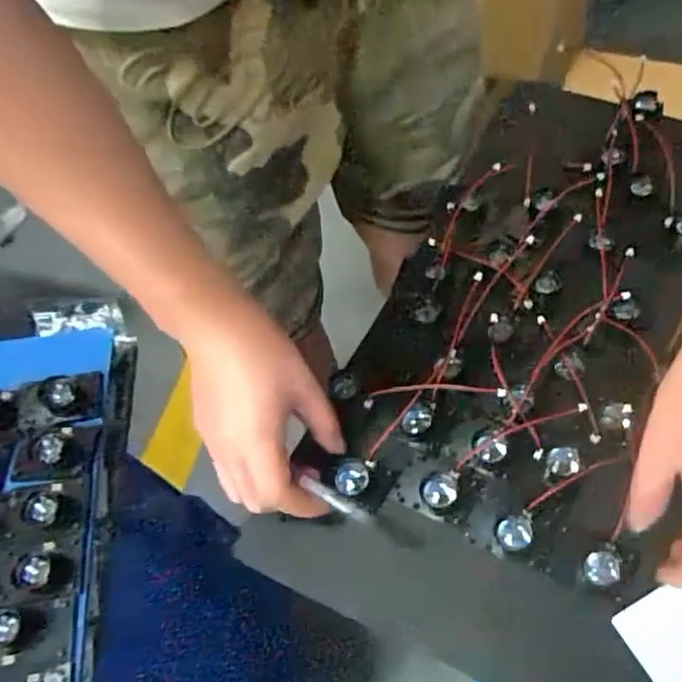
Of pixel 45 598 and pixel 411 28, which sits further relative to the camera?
pixel 411 28

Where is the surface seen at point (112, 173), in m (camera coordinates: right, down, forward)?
(-0.114, -0.083, 0.372)

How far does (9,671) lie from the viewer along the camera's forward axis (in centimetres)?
37.5

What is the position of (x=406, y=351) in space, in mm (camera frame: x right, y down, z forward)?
(53, 11, 458)

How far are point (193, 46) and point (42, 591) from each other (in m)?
0.366

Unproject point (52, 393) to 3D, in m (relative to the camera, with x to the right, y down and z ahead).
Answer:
(-0.190, 0.042, 0.465)

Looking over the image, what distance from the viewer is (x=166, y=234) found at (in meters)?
0.380

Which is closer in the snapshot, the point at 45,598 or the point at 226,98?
the point at 45,598

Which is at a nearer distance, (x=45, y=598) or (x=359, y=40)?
(x=45, y=598)

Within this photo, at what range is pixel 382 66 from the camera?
0.553 m

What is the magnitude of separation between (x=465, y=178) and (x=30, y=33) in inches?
16.23

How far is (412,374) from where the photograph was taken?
44.9 cm

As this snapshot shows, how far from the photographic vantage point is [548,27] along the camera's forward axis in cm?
75.7

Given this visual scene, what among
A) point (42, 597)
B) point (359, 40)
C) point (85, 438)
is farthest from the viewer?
point (359, 40)

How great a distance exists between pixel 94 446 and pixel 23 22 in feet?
0.820

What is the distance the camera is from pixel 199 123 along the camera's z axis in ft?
1.609

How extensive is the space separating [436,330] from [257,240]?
0.188 meters

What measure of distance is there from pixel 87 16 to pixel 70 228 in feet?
0.519

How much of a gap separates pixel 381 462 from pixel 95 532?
7.57 inches

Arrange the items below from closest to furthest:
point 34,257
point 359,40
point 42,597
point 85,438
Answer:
1. point 42,597
2. point 85,438
3. point 359,40
4. point 34,257

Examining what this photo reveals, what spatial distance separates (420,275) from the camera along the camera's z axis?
48.5cm

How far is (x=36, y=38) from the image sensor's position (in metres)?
0.354

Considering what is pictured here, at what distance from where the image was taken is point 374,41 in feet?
1.763
